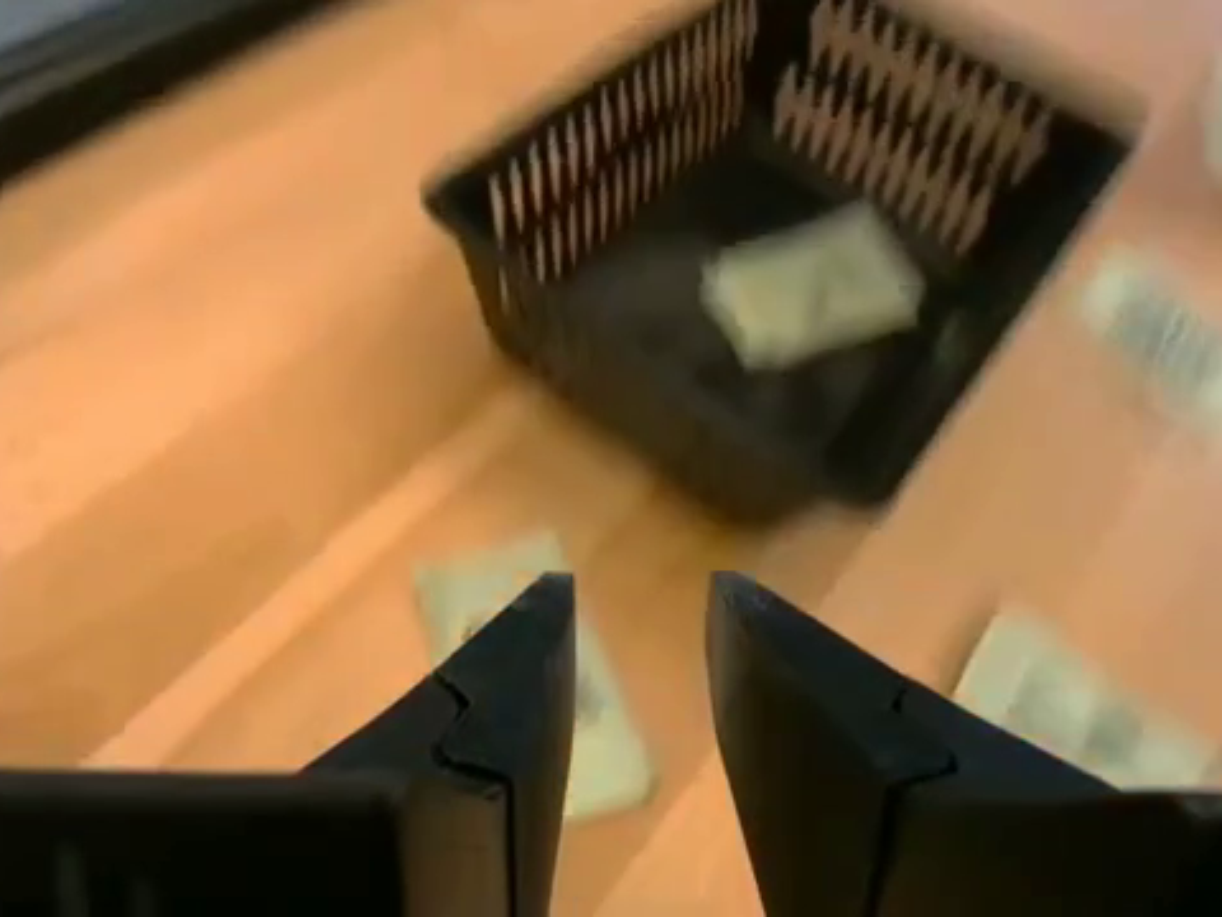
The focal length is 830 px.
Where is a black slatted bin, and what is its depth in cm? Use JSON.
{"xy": [800, 105], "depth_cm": 25.7}
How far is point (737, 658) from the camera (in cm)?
8.9
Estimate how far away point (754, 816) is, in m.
0.09
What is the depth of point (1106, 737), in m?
0.18
